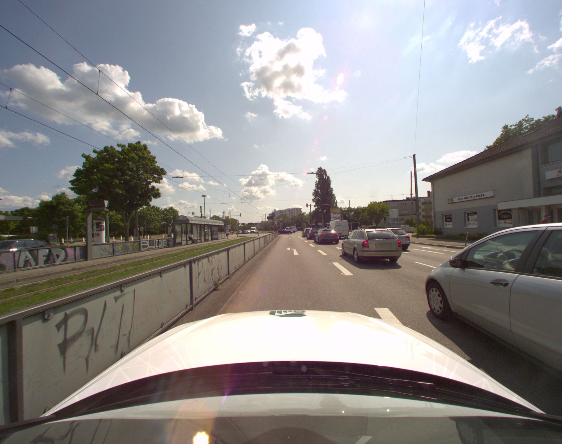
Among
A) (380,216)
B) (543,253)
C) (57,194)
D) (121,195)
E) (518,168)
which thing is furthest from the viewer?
(380,216)

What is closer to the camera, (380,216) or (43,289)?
(43,289)

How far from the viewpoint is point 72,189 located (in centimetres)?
2472

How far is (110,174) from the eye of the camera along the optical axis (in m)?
25.7

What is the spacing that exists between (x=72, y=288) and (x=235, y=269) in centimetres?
469

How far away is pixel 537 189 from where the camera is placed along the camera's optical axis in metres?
14.9

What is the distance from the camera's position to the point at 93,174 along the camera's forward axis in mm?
23832

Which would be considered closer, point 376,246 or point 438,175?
point 376,246

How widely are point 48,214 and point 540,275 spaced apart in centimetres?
5555

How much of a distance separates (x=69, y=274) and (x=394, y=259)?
43.7 ft

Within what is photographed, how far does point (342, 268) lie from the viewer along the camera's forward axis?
818 cm

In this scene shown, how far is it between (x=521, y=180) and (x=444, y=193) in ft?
25.5

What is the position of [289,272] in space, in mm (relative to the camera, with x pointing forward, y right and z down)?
(7652, 308, 1725)

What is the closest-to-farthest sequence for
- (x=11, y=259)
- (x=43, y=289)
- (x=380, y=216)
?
(x=43, y=289) < (x=11, y=259) < (x=380, y=216)

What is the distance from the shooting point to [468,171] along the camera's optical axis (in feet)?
67.6

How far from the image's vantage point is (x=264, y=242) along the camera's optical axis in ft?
55.0

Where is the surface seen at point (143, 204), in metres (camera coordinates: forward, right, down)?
(28.91, -17.57, -2.15)

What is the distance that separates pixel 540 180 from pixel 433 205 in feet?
35.6

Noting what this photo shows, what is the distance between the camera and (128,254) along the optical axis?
1533 cm

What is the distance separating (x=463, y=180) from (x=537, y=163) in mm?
6326

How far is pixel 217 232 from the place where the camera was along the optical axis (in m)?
34.8

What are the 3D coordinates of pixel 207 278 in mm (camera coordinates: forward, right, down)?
(4891, -1599, 1229)

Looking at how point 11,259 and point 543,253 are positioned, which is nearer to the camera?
point 543,253
